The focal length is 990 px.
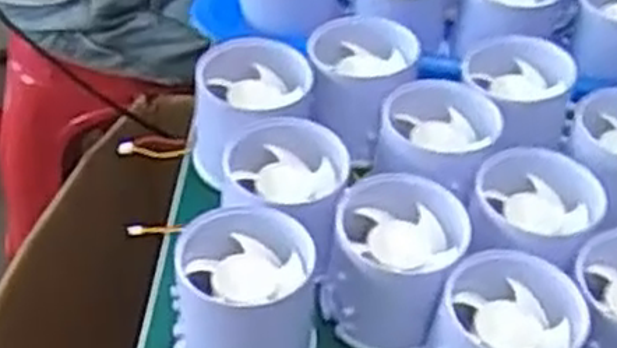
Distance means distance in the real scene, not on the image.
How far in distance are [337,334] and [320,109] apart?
0.359ft

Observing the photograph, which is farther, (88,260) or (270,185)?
(88,260)

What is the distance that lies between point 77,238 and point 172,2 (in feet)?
0.775

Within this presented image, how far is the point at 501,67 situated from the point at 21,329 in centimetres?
63.0

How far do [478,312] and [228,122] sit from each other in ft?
0.467

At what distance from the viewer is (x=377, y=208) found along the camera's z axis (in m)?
0.399

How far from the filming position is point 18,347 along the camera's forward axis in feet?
3.124

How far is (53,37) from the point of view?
3.142ft

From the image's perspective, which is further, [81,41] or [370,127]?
[81,41]

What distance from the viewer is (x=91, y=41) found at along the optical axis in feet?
3.115

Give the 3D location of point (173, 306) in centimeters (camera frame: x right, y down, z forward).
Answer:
(-5.3, 5.2, 39.0)

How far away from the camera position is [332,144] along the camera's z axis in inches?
16.70

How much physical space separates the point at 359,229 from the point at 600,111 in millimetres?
131

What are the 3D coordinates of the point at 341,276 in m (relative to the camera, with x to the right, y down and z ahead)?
(0.013, 0.040, 0.386)

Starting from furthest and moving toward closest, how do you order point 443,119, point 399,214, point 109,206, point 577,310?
point 109,206, point 443,119, point 399,214, point 577,310

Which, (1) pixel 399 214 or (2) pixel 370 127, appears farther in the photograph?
(2) pixel 370 127

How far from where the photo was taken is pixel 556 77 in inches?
18.88

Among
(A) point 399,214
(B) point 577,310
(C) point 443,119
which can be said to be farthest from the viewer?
(C) point 443,119

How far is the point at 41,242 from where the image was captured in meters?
0.932

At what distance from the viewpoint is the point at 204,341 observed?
391 mm

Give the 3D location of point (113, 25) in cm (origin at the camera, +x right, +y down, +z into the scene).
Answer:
(-18.0, -13.7, 92.8)

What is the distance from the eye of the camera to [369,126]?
18.19 inches
